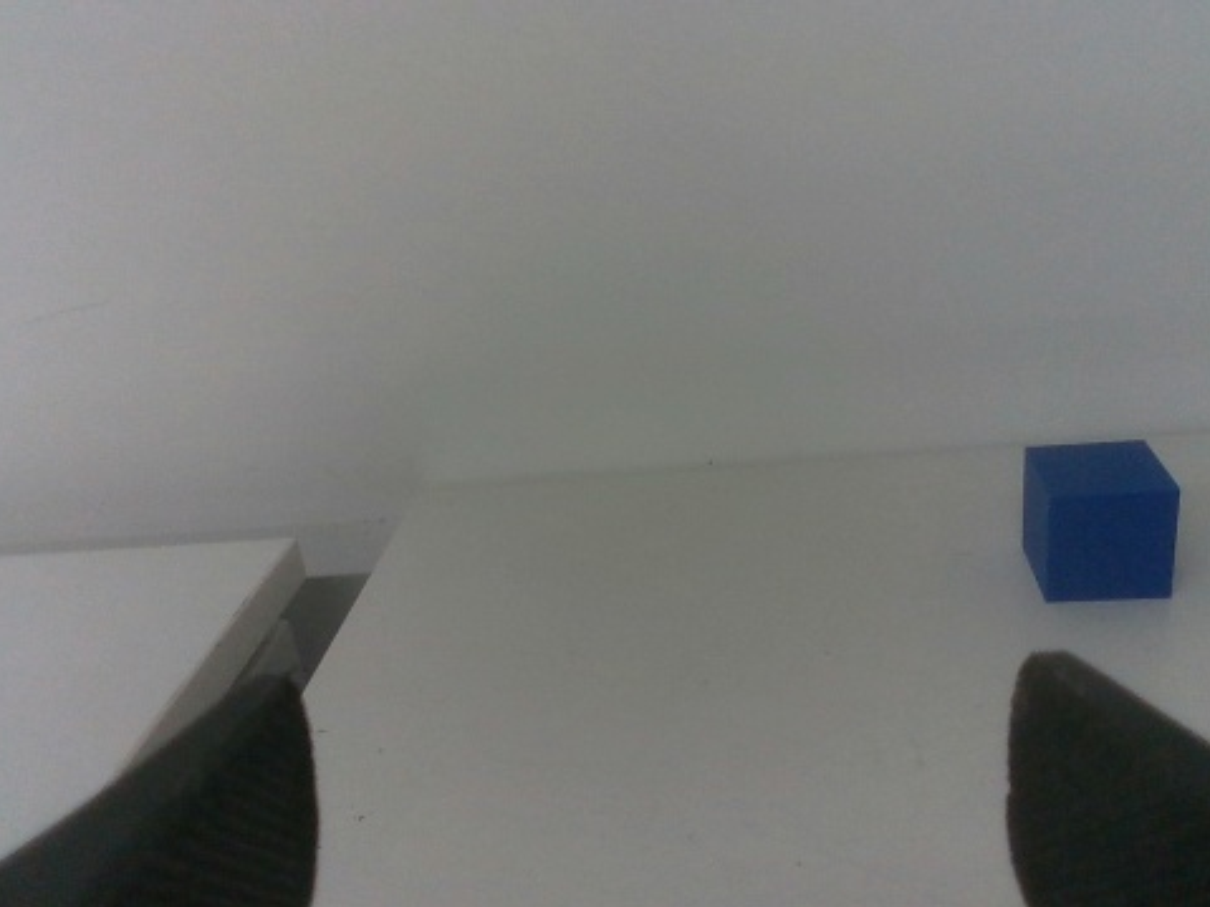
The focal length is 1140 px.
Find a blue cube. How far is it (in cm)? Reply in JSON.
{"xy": [1097, 488], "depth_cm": 46.8}
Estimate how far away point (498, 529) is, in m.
0.61
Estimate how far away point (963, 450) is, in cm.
62.7
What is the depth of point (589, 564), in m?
0.56
